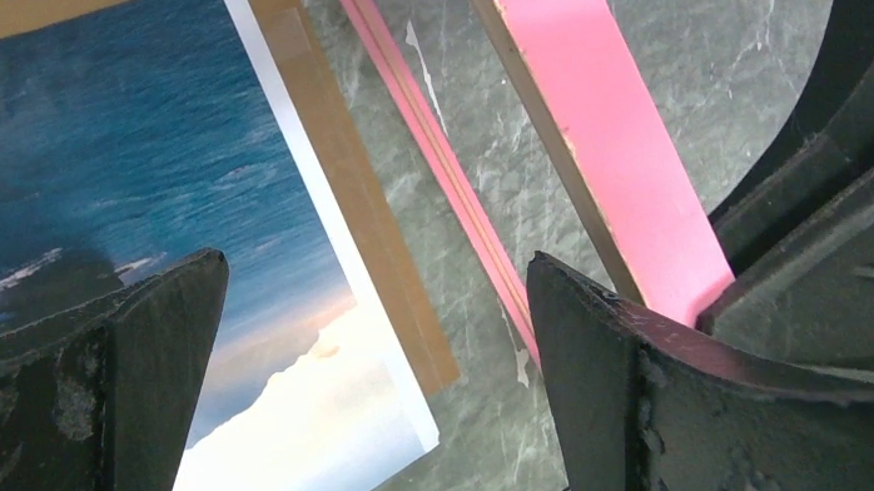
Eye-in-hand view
Question: How far to the left or right of where the gripper is pointing is the frame bar @ (580, 105)? I need it in cm. Roughly is fine.
Answer: 4 to the right

Question: What forward advance puts the fingertips level with the brown backing board @ (356, 180)? I need it in cm. Roughly is fine. Number only.
Answer: 19

Question: Which way must you shift to be aligned with the brown backing board @ (356, 180): left or right?
Answer: left

